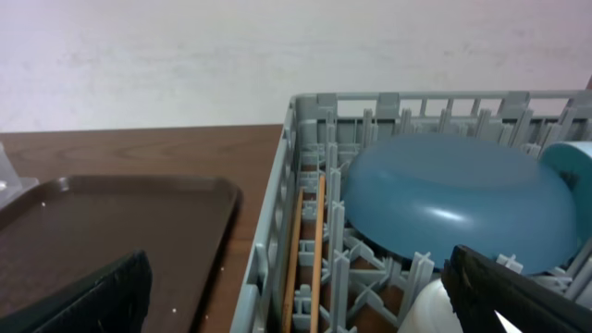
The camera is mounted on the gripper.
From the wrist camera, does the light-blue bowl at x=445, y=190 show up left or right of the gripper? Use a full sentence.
With the gripper as reference, the light-blue bowl at x=445, y=190 sits to the right.
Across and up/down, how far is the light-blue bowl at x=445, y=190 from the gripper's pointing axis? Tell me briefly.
Go 11.6 cm right and 4.2 cm down.
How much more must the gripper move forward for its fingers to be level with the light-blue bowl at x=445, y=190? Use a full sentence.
Only counting the approach direction, the light-blue bowl at x=445, y=190 is forward of the fingertip plane by 13.0 cm.
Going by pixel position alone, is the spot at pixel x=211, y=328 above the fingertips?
No.
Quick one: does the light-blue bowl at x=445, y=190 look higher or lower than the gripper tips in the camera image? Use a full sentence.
In the camera image, the light-blue bowl at x=445, y=190 appears higher than the gripper tips.
